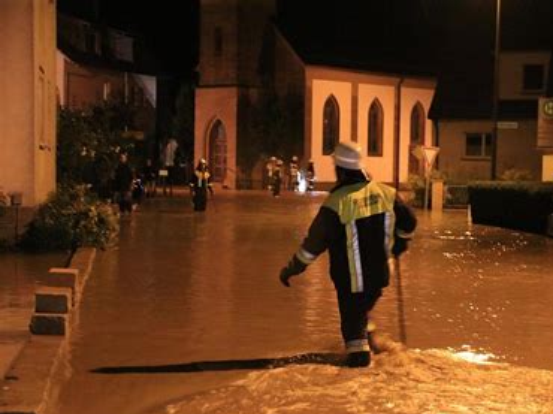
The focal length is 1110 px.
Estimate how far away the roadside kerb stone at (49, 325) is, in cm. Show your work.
Endpoints: (29, 323), (68, 325)
Actual size ≈ 36.9 cm
Size in the image = √((68 − 29)² + (325 − 323)²) = 39 px
Distance = focal length × actual size / size in the image = 1110 × 36.9 / 39 = 1050.2 cm
